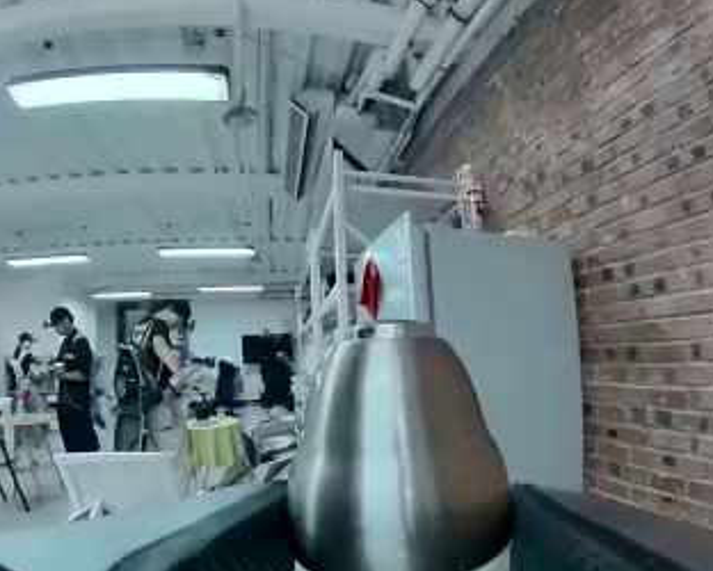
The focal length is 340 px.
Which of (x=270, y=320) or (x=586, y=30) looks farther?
(x=270, y=320)

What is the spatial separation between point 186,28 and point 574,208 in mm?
2121

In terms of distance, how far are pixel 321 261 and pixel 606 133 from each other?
1.791 metres

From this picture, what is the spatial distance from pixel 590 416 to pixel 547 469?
0.822 ft

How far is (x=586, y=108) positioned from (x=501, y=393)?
3.146 feet

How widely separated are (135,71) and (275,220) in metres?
2.864

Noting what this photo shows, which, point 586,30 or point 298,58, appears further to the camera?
point 298,58

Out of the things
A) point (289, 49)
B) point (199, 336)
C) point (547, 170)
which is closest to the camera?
point (547, 170)

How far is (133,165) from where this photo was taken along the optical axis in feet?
9.735

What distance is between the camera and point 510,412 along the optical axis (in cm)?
79.8

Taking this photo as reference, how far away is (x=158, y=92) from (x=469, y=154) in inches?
64.47

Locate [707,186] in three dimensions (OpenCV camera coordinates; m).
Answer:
(0.819, -0.261, 0.569)

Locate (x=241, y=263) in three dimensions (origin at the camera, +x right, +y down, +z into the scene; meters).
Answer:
(-1.577, -0.307, 4.677)

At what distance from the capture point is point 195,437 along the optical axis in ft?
8.394

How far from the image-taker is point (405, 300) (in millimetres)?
808

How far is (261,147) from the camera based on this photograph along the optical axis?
2.901 meters

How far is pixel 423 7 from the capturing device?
3.873 feet

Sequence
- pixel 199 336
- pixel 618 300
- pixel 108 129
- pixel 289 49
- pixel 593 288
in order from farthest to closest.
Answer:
pixel 199 336
pixel 108 129
pixel 289 49
pixel 593 288
pixel 618 300

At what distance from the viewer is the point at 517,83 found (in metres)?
1.253

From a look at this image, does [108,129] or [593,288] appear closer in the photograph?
[593,288]

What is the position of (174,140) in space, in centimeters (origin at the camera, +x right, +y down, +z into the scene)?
(-152.3, -121.6, 268.0)

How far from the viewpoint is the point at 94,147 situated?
2.597 meters

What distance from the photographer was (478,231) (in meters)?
0.865
